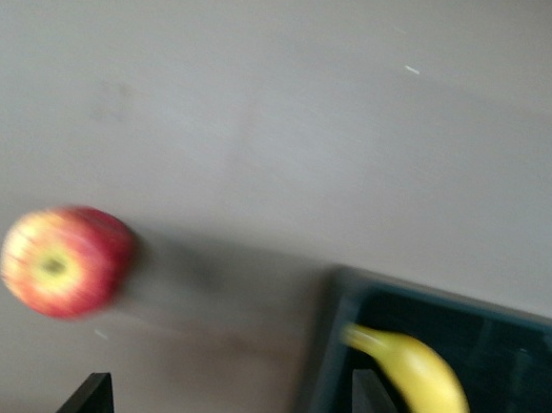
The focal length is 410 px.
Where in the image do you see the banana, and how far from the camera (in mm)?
(415, 373), 272 mm

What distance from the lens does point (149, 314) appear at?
0.961ft

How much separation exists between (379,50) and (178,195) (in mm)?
175

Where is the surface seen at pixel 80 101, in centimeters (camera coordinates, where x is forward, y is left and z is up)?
(28.1, 13.7, 7.3)

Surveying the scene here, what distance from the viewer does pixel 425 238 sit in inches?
11.94

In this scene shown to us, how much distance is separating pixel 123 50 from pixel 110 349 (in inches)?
8.45

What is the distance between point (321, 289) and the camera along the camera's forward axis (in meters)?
0.300

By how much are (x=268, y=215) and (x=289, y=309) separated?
0.234 feet

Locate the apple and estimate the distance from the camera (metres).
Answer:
(63, 263), 0.226 metres

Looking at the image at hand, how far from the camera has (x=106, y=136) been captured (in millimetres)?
284

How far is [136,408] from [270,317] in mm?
124

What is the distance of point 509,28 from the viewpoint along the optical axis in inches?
11.74

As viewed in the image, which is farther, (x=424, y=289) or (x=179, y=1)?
(x=424, y=289)

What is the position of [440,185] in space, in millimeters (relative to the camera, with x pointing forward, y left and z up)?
(302, -119, 15)

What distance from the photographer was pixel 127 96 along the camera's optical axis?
0.930 feet

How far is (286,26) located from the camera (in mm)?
288

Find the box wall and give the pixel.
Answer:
(320, 391)

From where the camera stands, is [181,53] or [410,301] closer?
[181,53]

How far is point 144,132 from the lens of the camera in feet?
0.937
